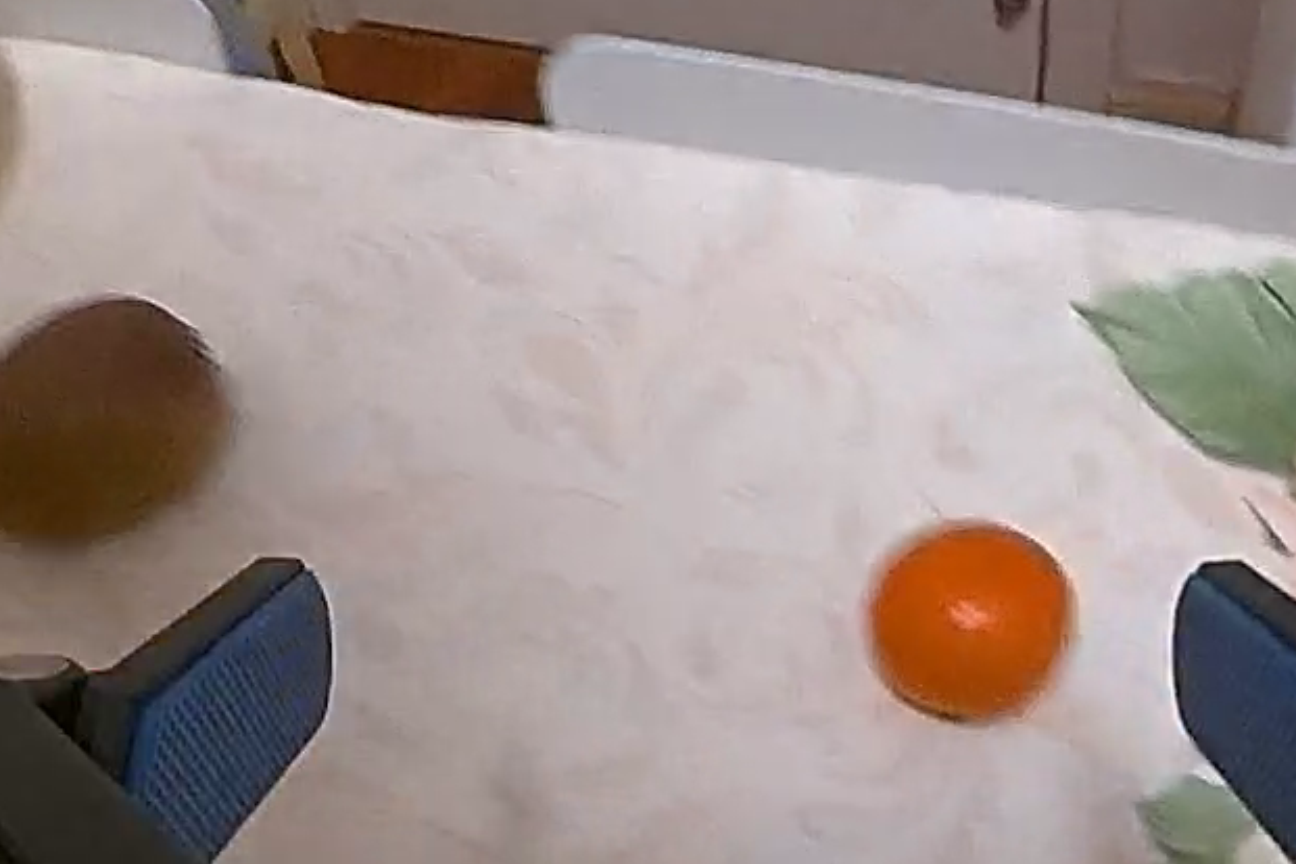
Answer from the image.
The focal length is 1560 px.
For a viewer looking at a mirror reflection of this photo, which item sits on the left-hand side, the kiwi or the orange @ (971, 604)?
the orange
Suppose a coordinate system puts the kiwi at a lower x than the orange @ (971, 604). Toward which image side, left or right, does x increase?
right
